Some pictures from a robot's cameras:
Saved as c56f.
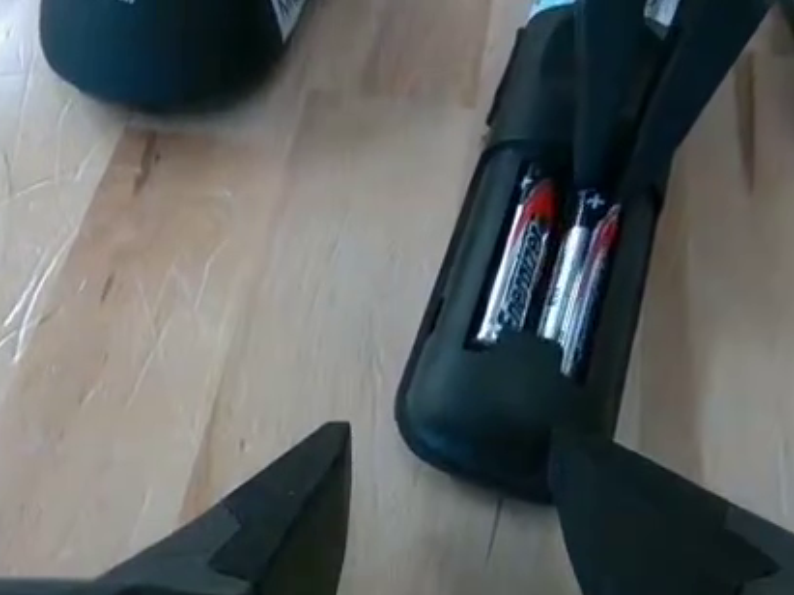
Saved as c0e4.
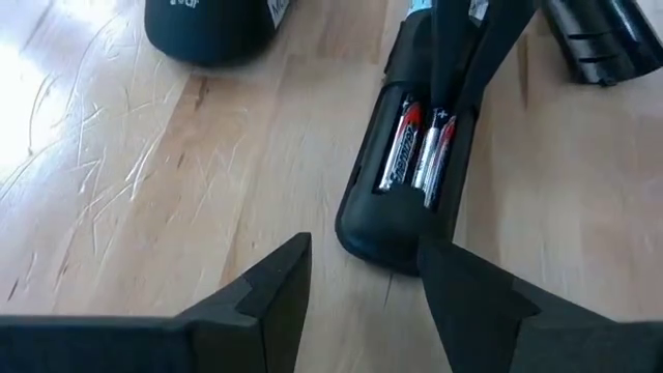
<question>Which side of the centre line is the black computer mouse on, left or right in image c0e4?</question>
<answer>Left</answer>
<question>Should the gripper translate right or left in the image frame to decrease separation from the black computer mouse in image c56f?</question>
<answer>Left</answer>
